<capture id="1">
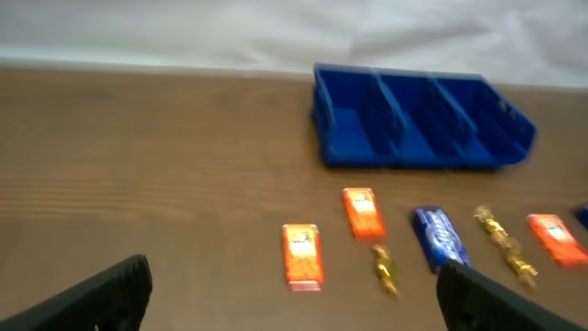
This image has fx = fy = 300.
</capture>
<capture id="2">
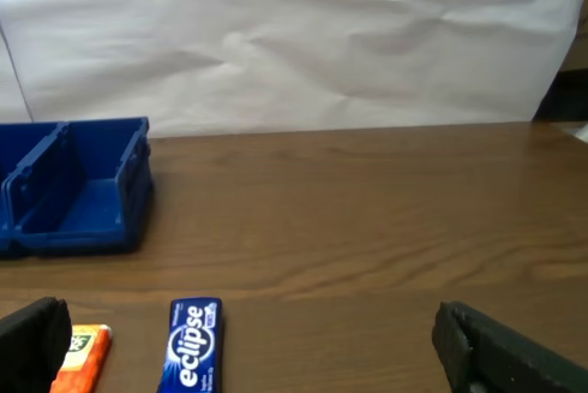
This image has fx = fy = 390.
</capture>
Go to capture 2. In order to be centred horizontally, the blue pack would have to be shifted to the right.
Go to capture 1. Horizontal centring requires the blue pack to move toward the left.
